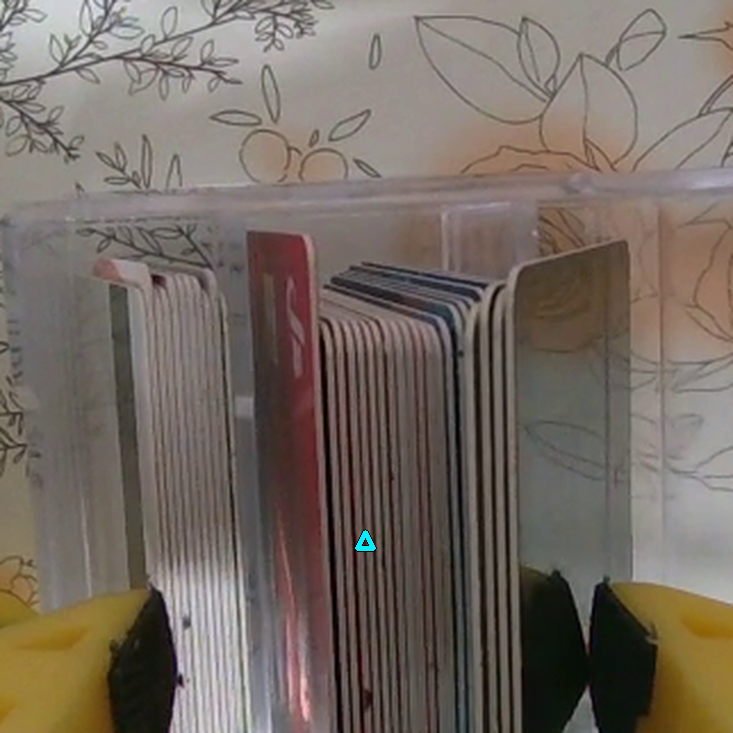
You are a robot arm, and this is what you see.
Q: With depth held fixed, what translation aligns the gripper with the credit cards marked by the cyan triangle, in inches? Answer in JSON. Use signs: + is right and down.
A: {"right_in": -0.1, "down_in": -0.4}
